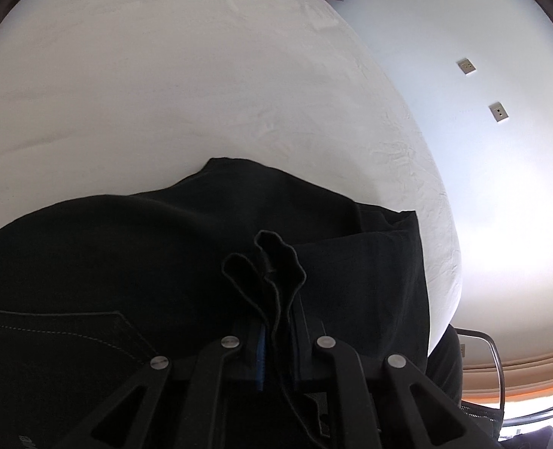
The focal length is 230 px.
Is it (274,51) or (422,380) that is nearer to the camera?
(422,380)

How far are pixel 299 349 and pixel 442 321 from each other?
18.39 inches

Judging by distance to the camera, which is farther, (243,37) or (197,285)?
(243,37)

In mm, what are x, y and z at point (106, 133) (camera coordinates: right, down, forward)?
(-120, -66, 124)

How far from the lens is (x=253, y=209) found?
152mm

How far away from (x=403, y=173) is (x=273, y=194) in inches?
11.32

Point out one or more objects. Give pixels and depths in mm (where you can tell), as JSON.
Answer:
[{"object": "stacked leg hems", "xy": [276, 273]}, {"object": "white bed", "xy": [162, 88], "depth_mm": 156}]

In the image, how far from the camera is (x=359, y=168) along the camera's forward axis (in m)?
0.270

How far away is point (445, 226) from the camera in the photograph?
16.84 inches

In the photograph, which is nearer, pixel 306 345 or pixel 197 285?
pixel 306 345

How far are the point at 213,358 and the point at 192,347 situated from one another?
0.168ft

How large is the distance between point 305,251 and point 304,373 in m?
0.099

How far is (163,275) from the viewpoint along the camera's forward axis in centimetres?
10.7

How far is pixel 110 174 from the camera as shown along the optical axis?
122 mm

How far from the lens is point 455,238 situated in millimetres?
463

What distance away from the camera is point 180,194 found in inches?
5.16

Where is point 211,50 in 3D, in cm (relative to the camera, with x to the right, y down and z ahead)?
(-7.0, -19.2, 19.6)

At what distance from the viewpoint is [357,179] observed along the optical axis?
26.1 centimetres
